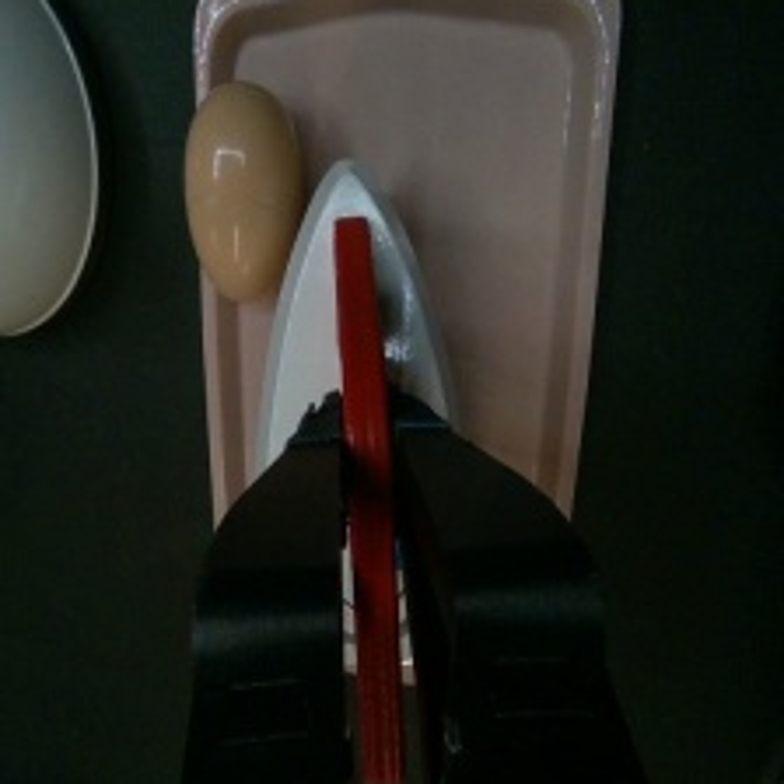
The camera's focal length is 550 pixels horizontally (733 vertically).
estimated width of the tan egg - 1.6 inches
